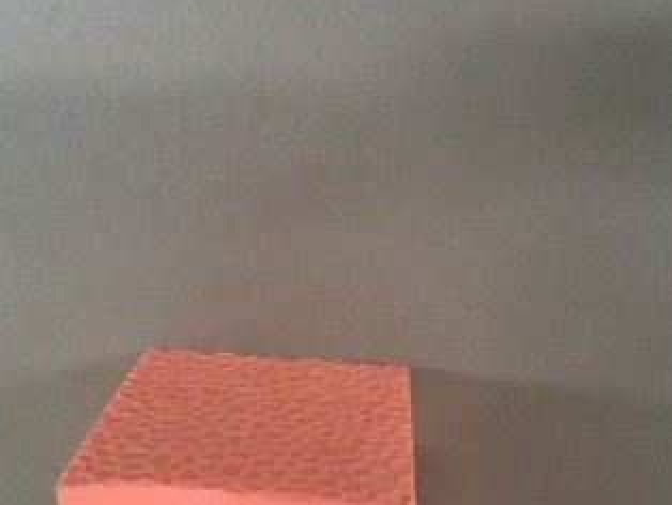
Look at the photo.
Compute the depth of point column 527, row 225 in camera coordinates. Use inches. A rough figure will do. Close to 7 in.
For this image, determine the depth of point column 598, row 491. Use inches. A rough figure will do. About 7 in from the camera.
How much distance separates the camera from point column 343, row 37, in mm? 157 mm, roughly.
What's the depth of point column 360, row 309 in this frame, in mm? 176 mm from the camera.
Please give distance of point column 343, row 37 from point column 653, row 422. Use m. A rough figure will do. Straight line: 0.11 m.
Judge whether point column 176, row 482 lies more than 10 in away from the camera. Nope
